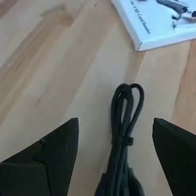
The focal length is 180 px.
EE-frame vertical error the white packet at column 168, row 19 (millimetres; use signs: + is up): 68
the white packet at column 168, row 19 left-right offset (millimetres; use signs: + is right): 65
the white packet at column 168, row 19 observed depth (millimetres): 202
